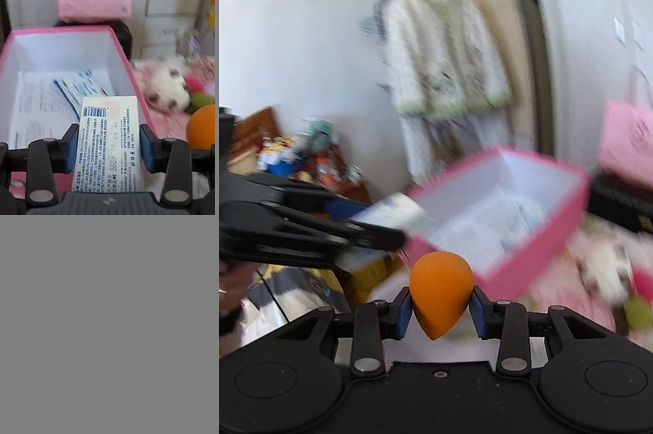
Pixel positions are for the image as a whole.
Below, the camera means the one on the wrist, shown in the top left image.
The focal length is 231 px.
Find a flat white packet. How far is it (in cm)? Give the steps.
Location: (110, 142)
Edges: (77, 144), (139, 144)
Size in the image = 139 - 77 = 62 px
True size ≈ 3.5 cm
Depth = focal length * true size / size in the image = 231 * 3.5 / 62 = 13.0 cm
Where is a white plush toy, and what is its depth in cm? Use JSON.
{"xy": [167, 86], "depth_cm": 39.6}
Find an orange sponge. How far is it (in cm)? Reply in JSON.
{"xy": [213, 128], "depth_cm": 15.0}
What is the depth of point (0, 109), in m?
0.311
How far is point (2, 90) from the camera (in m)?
0.330
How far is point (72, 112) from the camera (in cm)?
40.7
